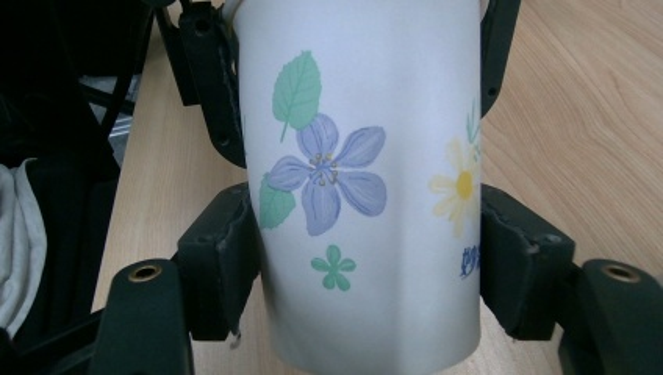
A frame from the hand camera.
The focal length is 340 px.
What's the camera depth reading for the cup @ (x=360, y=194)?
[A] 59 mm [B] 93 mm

[A]

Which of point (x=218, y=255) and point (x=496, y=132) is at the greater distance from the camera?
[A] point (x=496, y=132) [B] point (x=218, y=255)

[A]

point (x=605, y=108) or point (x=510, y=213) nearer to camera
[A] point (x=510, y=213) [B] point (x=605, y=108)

[A]

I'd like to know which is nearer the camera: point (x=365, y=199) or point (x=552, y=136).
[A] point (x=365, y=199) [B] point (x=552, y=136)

[A]

